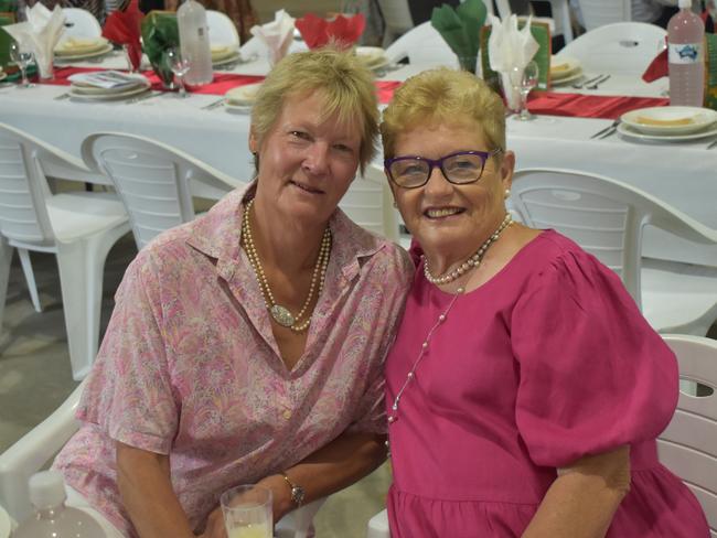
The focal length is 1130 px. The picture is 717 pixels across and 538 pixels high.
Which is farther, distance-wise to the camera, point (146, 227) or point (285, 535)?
point (146, 227)

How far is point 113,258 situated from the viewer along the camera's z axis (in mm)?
4949

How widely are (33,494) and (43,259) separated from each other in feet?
12.4

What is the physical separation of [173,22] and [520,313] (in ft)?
9.60

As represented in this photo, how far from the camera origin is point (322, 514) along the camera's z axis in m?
3.04

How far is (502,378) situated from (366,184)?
5.09 feet

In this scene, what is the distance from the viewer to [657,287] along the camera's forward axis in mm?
3053

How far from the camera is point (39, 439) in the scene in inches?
77.5

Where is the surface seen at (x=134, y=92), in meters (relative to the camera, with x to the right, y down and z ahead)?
(-0.83, -0.65, 4.18)

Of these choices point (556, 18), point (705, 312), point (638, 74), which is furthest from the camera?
point (556, 18)

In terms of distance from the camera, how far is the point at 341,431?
6.40ft

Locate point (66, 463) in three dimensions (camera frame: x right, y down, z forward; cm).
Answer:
(-49, 33, 190)

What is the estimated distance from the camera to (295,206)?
181 centimetres

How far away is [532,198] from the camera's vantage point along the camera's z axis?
112 inches

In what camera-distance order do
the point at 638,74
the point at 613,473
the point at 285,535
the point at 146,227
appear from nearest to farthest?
1. the point at 613,473
2. the point at 285,535
3. the point at 146,227
4. the point at 638,74

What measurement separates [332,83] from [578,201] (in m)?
1.15

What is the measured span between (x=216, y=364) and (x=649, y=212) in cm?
131

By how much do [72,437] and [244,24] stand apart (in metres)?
5.47

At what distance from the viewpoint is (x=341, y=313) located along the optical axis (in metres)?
1.85

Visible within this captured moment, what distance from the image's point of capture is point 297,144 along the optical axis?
5.91 ft

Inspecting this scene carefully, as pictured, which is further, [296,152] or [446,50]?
[446,50]

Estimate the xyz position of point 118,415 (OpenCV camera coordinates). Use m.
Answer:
(-0.37, 0.23, 1.76)
